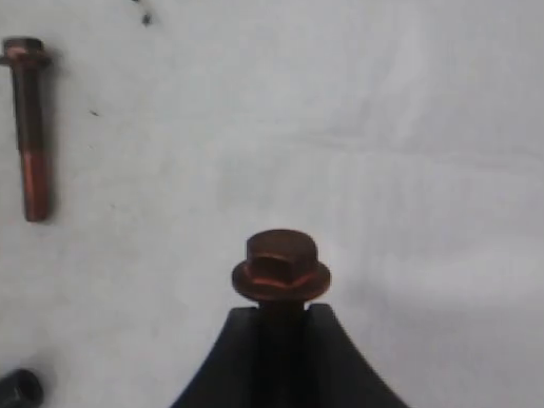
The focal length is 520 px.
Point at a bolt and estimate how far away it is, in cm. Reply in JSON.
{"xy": [25, 56], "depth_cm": 22.2}
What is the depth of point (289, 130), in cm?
24.1
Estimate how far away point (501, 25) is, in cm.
24.5
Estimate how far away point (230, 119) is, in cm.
23.9
